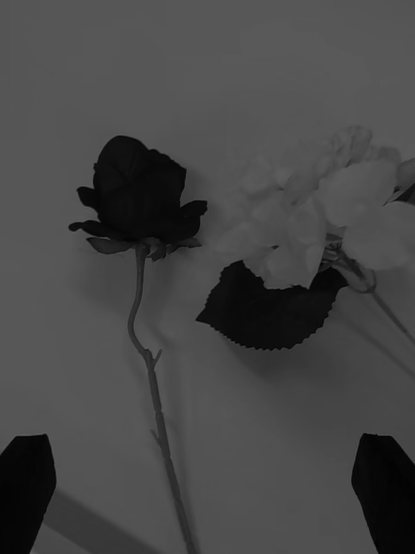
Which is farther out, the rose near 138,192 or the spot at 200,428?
The spot at 200,428 is more distant.

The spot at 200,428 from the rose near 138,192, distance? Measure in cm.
It's about 18.1 cm.

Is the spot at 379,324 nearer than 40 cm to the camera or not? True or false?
True.

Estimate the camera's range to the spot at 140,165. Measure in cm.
22.7 cm or so.

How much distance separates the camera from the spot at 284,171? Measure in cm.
20.3 cm.

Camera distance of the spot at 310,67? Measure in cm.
Looks like 31.4 cm.

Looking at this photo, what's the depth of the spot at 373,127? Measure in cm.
I'd estimate 30.5 cm.

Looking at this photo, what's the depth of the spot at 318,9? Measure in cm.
It's 32.5 cm away.

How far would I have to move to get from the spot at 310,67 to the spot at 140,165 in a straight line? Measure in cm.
Estimated: 20.6 cm.

